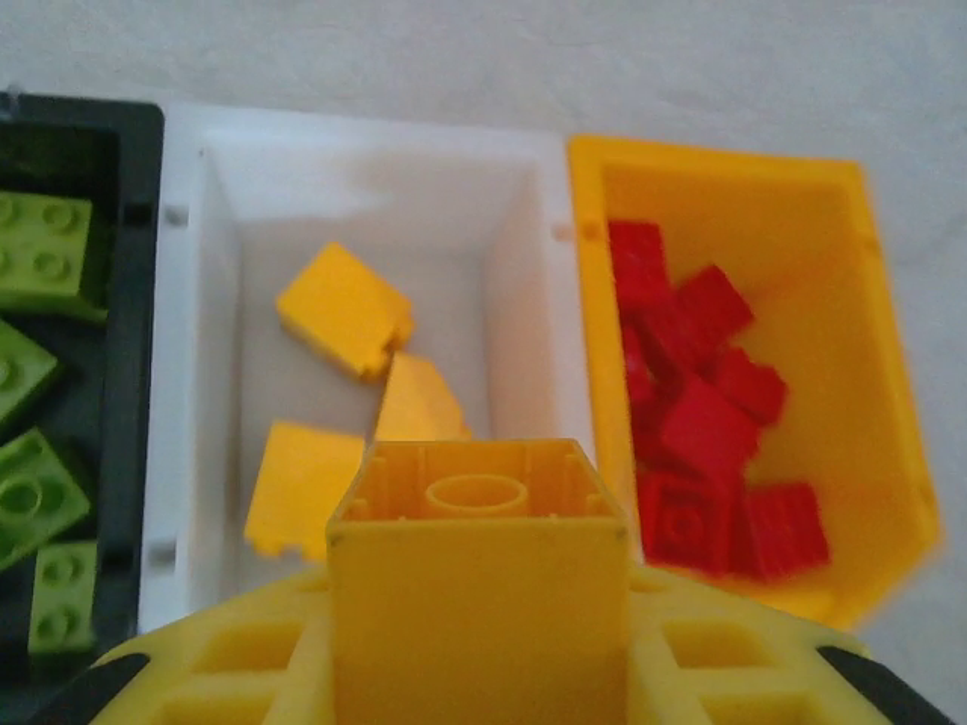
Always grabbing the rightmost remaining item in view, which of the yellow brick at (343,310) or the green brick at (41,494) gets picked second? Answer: the green brick
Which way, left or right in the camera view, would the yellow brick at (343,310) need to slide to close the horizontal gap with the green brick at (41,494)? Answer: left
